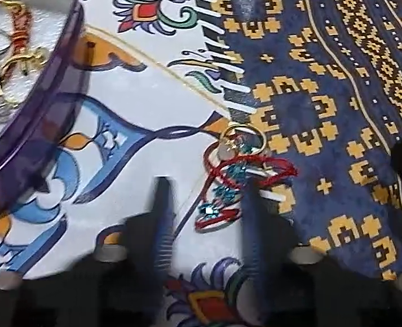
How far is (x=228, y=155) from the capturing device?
13.6 centimetres

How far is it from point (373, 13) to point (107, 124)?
0.18 m

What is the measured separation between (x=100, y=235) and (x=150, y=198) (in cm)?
2.2

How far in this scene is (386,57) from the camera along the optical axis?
17.9cm

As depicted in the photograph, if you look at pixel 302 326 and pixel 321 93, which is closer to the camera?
pixel 302 326

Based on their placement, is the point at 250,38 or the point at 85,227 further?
the point at 250,38

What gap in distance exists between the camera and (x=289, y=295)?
2.98 inches

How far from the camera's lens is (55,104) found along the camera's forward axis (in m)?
0.11

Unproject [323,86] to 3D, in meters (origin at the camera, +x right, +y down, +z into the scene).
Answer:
(0.059, -0.036, 0.157)

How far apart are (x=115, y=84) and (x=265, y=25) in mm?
88

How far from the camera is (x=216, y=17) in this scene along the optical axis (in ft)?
0.55

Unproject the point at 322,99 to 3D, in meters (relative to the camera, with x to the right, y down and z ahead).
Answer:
(0.057, -0.028, 0.153)

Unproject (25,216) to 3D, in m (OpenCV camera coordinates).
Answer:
(-0.061, 0.021, 0.110)

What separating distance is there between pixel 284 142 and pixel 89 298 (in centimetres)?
10.1

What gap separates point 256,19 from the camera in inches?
6.79

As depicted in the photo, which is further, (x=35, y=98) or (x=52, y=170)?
(x=52, y=170)

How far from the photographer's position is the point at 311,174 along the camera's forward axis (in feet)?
0.45

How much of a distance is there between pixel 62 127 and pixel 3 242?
4.9 centimetres

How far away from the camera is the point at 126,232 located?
0.10 meters

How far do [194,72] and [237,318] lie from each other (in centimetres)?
10.2

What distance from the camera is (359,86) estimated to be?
0.16 metres

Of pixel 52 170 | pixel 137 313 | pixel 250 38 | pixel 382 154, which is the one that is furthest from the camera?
pixel 250 38

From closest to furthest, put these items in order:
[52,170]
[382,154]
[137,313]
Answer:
[137,313] < [52,170] < [382,154]
